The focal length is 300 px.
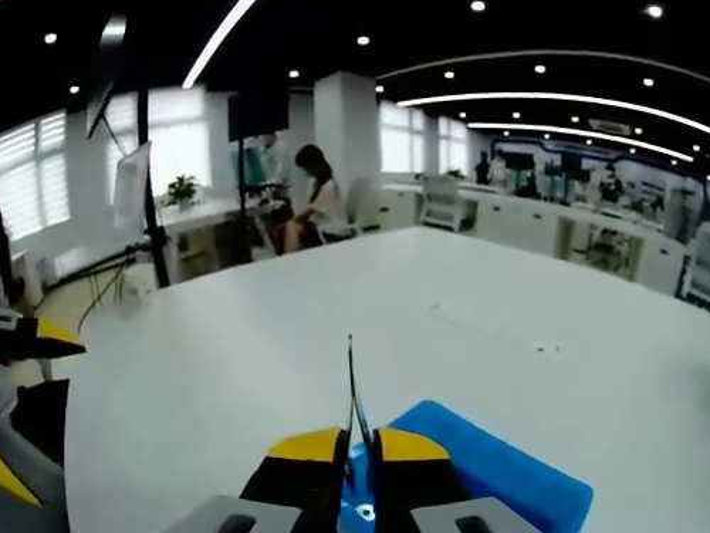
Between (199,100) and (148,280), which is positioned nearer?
(148,280)

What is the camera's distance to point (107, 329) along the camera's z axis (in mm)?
423

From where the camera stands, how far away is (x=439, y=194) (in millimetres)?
2891

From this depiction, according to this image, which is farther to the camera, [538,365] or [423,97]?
[423,97]

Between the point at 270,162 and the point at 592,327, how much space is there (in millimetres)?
1876

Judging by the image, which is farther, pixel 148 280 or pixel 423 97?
pixel 423 97

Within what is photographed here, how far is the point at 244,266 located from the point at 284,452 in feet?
2.380

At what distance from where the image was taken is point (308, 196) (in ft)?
7.784

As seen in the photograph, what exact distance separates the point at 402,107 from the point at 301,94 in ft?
6.580

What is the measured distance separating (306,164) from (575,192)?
171.10 inches

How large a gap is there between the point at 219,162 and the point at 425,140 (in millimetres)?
3925

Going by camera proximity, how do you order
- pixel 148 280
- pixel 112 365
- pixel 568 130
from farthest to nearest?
1. pixel 568 130
2. pixel 148 280
3. pixel 112 365

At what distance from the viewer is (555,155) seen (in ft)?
13.695

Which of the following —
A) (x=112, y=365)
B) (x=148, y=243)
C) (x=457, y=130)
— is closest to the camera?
(x=112, y=365)

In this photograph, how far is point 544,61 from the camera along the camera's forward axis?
8.378 ft

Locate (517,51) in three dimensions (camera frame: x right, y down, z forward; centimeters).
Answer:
(187.4, -254.0, 245.1)

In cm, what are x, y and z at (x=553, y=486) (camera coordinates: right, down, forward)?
(14.5, 15.7, 13.7)

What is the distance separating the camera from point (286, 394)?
31.0 cm

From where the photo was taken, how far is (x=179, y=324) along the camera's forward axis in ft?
1.489

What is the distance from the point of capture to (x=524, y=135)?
494.3 centimetres

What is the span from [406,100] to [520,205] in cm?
379.9

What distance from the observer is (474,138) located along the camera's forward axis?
560.5cm

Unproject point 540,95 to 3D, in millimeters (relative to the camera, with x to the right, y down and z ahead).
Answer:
(2768, -2619, 3356)
